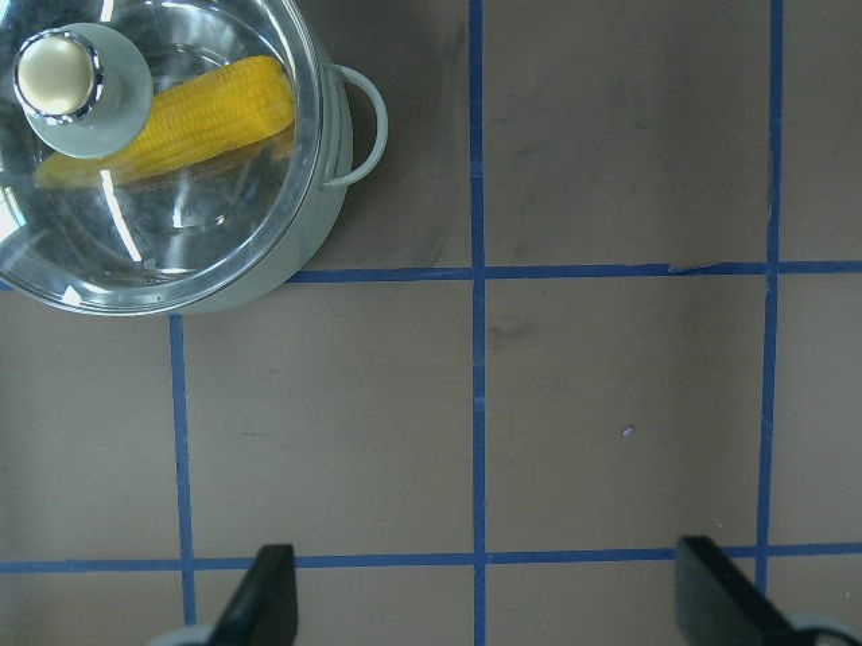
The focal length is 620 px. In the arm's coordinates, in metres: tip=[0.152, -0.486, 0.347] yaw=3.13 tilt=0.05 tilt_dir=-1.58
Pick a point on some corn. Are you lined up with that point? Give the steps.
Corn: pixel (235, 106)
Where the gripper would land: (450, 378)
Offset right in the picture: about -0.136 m
Offset up in the picture: about 0.187 m
Picture right, in the arm's axes = (cos(yaw), sin(yaw)) = (cos(3.13), sin(3.13)) = (-1.000, 0.012)
Picture up, in the arm's axes = (-sin(yaw), cos(yaw)) = (-0.012, -1.000)
Move = offset right * picture right + offset up * picture up = -0.136 * (-1.000, 0.012) + 0.187 * (-0.012, -1.000) = (0.134, -0.189) m
Target = tip + move = (0.152, -0.486) + (0.134, -0.189) = (0.286, -0.675) m
Distance to move = sqrt(0.134^2 + (-0.189)^2) = 0.232 m
Lined up (within 0.02 m)? 0.232 >= 0.02, so no
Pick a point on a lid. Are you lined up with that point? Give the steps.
Lid: pixel (183, 181)
Where the gripper would land: (450, 378)
Offset right in the picture: about -0.181 m
Offset up in the picture: about 0.147 m
Picture right, in the arm's axes = (cos(yaw), sin(yaw)) = (cos(3.13), sin(3.13)) = (-1.000, 0.012)
Picture up, in the arm's axes = (-sin(yaw), cos(yaw)) = (-0.012, -1.000)
Move = offset right * picture right + offset up * picture up = -0.181 * (-1.000, 0.012) + 0.147 * (-0.012, -1.000) = (0.179, -0.149) m
Target = tip + move = (0.152, -0.486) + (0.179, -0.149) = (0.331, -0.635) m
Distance to move = sqrt(0.179^2 + (-0.149)^2) = 0.233 m
Lined up (within 0.02 m)? 0.233 >= 0.02, so no
